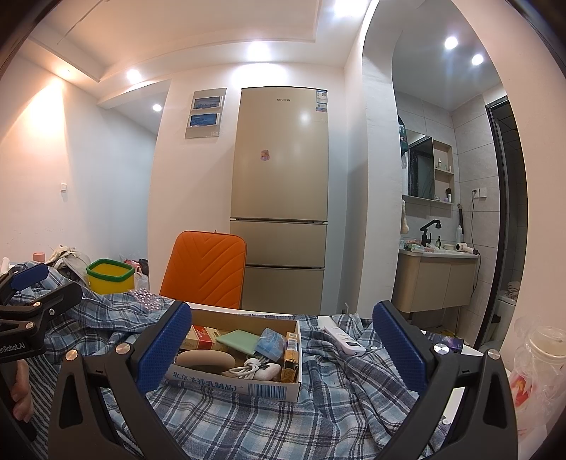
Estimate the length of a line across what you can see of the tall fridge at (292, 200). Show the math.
Actual size ~ 51.1 cm
Edges: (231, 197), (327, 202)
Size in pixels = sqrt((327 - 231)**2 + (202 - 197)**2) = 96 px
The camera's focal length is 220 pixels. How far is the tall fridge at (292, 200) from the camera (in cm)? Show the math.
Distance from the camera = focal length * actual size / size in pixels = 220 * 51.1 / 96 = 117.1 cm
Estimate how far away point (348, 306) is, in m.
1.41
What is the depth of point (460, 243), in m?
1.38
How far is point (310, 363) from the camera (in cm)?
30.6
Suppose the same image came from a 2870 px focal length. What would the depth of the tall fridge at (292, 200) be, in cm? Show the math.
Distance from the camera = focal length * actual size / size in pixels = 2870 * 51.1 / 96 = 1527.7 cm
